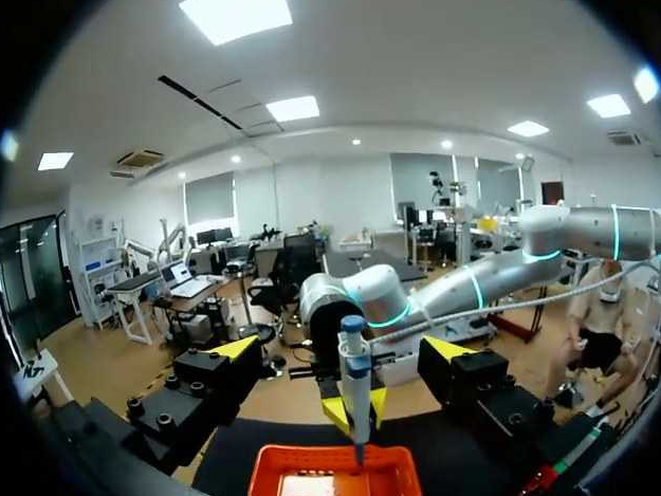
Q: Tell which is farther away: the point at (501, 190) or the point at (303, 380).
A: The point at (501, 190)
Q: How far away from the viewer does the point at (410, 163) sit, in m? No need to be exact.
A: 4.7 metres
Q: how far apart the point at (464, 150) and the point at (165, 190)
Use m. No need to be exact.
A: 7.2 metres
